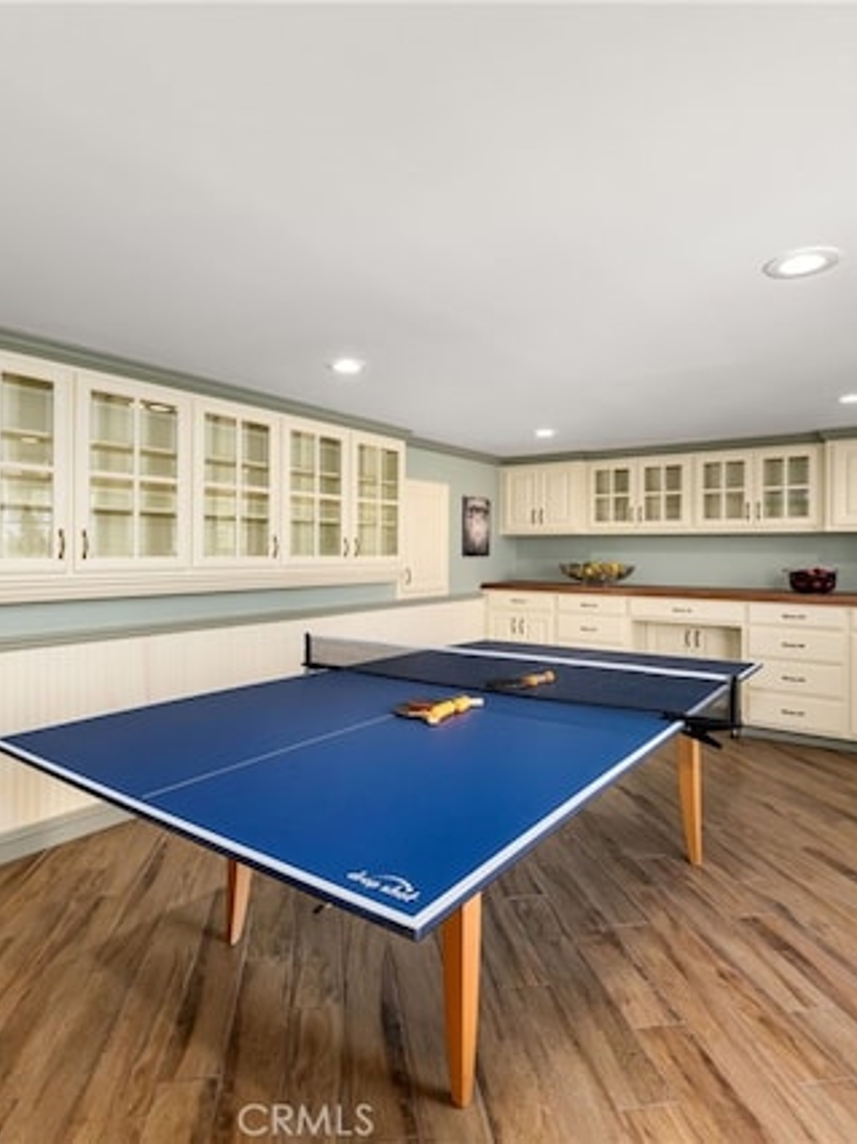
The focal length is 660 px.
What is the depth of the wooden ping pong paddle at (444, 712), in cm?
221.9
